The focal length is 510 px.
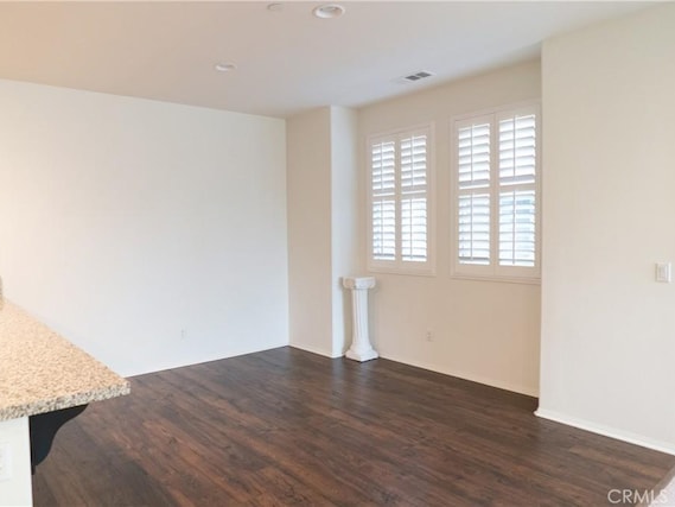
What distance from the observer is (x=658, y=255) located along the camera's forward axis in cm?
315

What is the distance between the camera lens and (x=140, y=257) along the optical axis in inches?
194

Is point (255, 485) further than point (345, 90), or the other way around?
point (345, 90)

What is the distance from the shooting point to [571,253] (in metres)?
3.55

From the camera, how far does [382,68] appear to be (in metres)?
4.12

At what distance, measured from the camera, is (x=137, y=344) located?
16.2ft

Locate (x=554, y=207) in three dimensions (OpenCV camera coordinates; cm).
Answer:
(152, -32, 362)

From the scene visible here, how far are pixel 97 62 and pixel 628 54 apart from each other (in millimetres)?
3657

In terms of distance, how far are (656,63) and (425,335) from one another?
2.93 metres

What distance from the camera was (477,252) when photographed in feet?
14.9

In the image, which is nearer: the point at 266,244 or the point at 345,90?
the point at 345,90

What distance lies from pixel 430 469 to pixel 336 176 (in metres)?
3.27

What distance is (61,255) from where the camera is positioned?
14.6ft

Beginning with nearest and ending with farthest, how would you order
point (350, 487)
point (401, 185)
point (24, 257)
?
point (350, 487) → point (24, 257) → point (401, 185)

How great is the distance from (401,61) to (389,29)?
66 centimetres

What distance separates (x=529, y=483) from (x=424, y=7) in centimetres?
275

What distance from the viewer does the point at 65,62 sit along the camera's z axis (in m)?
3.75

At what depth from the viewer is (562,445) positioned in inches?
129

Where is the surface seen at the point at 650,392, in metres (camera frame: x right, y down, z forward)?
(1.95, 0.86, 3.24)

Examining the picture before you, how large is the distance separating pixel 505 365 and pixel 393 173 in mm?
2138

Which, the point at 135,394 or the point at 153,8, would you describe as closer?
the point at 153,8

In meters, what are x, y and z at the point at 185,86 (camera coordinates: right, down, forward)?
(-1.34, -1.48, 4.46)

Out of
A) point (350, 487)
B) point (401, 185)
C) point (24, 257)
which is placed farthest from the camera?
point (401, 185)
